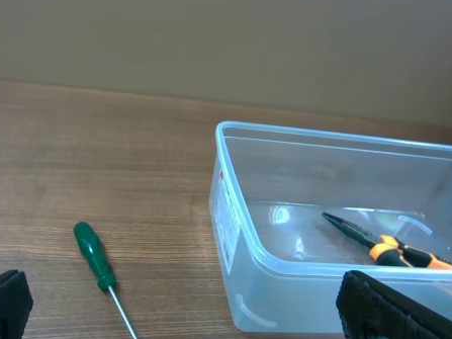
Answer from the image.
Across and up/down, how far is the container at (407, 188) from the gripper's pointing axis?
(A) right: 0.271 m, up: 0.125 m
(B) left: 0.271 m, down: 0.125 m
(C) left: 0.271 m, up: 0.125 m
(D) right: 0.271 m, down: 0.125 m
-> (D) right: 0.271 m, down: 0.125 m
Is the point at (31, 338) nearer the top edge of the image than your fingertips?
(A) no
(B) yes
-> (A) no
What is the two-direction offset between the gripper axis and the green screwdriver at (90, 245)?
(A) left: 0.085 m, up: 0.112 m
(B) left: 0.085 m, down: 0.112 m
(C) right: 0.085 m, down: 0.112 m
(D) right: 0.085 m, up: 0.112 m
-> (B) left: 0.085 m, down: 0.112 m
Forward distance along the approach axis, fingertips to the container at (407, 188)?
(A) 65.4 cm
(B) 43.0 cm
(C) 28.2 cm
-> (C) 28.2 cm
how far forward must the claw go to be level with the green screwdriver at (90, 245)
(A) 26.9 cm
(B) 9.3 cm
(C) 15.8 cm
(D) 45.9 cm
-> (C) 15.8 cm
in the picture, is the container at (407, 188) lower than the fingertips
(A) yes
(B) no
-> (B) no
